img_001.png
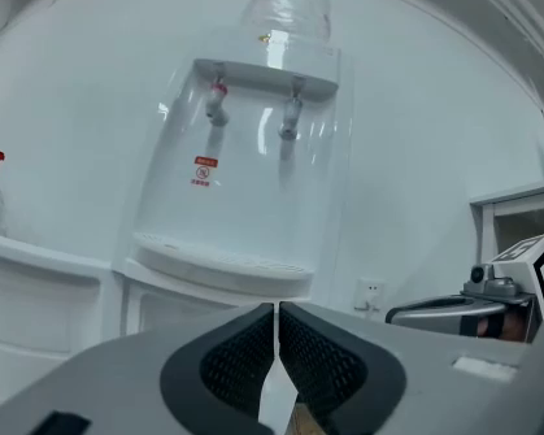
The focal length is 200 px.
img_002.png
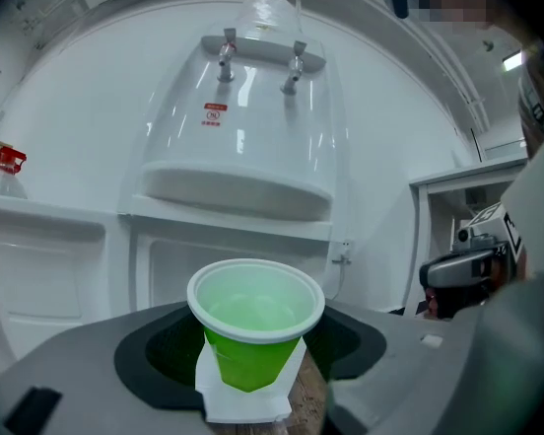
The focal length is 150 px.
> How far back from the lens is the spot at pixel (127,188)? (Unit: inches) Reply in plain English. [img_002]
Seen from the camera, the spot at pixel (127,188) lies at a depth of 5.0 in.
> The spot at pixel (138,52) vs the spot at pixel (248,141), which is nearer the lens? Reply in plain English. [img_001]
Of the spot at pixel (248,141) and the spot at pixel (138,52), the one nearer the lens is the spot at pixel (248,141).
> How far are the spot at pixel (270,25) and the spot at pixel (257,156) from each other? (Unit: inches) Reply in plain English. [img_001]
The spot at pixel (270,25) and the spot at pixel (257,156) are 13.4 in apart.
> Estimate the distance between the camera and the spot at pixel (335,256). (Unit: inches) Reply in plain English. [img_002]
In camera coordinates, the spot at pixel (335,256) has a depth of 20.3 in.
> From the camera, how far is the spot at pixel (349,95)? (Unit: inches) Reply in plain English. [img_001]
Along the camera's viewing axis, the spot at pixel (349,95) is 10.6 in out.
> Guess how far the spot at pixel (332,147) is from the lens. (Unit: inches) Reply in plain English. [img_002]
The distance between the camera and the spot at pixel (332,147) comes out to 7.9 in.
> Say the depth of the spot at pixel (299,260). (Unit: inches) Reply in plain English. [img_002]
Seen from the camera, the spot at pixel (299,260) lies at a depth of 8.4 in.
